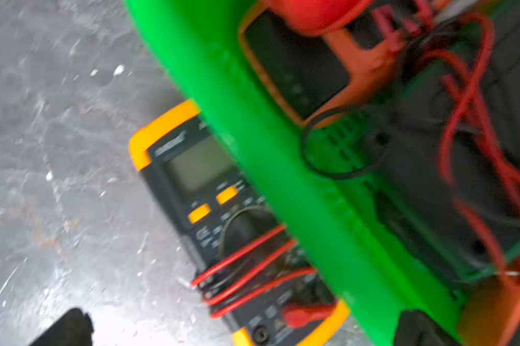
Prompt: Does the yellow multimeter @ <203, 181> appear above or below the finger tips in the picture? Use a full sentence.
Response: The yellow multimeter @ <203, 181> appears above the finger tips in the picture.

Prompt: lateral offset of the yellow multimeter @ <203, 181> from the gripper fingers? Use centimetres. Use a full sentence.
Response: The side offset from the fingertips to the yellow multimeter @ <203, 181> works out to 2.7 centimetres left.

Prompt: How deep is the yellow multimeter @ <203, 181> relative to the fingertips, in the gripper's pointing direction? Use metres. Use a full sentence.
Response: Depth-wise, along the approach, the yellow multimeter @ <203, 181> lies in front of the fingers by 0.090 metres.

